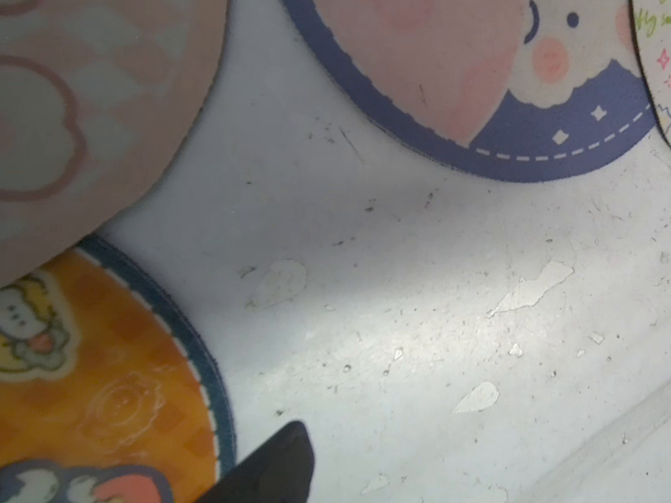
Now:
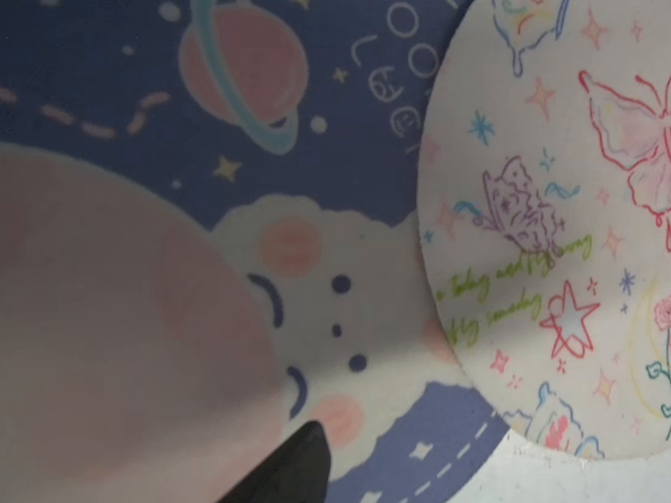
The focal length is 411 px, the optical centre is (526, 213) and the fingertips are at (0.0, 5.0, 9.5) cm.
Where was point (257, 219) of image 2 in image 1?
out of view
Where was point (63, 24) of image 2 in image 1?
out of view
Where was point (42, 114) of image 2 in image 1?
out of view
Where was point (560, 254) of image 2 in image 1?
out of view
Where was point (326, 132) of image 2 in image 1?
out of view
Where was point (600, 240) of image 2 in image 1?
out of view
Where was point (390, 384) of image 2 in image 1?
[589, 48]
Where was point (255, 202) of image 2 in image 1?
out of view
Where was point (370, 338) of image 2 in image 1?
[584, 3]
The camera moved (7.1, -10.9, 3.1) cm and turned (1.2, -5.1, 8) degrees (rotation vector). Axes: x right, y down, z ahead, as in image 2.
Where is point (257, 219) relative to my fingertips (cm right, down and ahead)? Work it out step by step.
Same point in image 1: out of view, so can't triangulate
Depth by eye ≈ 10.9 cm
Right of the camera = (x - centre x) * depth / focal length = (257 - 526) * 10.9 / 411 = -7.1 cm
Down from the camera = (y - centre y) * depth / focal length = (219 - 213) * 10.9 / 411 = 0.2 cm
Offset = (right, down, depth) - fingertips = (-7.1, 0.2, 10.9) - (0.0, 5.0, 9.5) = (-7.1, -4.8, 1.4) cm
Between the fingers? no
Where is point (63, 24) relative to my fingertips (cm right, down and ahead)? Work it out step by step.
Same point in image 1: out of view, so can't triangulate
Depth by eye ≈ 9.3 cm
Right of the camera ≈ -10.5 cm
Down from the camera ≈ -4.0 cm
Offset = (right, down, depth) - fingertips = (-10.5, -4.0, 9.3) - (0.0, 5.0, 9.5) = (-10.5, -9.0, -0.2) cm
Between the fingers? no
